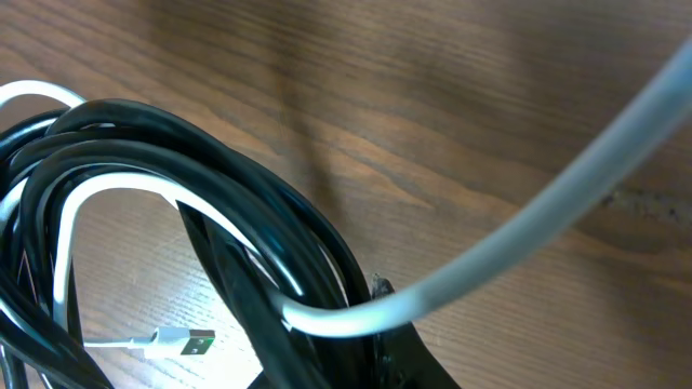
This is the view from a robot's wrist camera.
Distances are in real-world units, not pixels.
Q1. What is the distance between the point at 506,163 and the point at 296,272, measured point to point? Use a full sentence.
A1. The point at 506,163 and the point at 296,272 are 0.195 m apart.

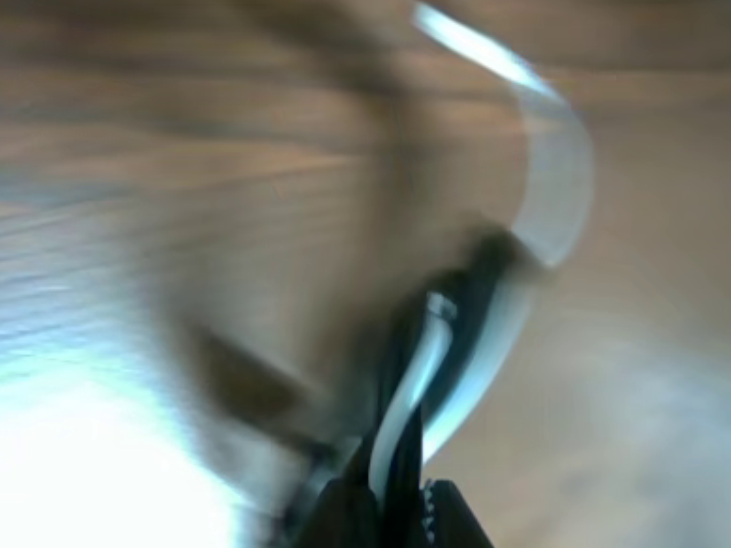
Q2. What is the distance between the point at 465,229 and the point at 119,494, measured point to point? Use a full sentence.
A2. The point at 465,229 and the point at 119,494 are 0.149 m apart.

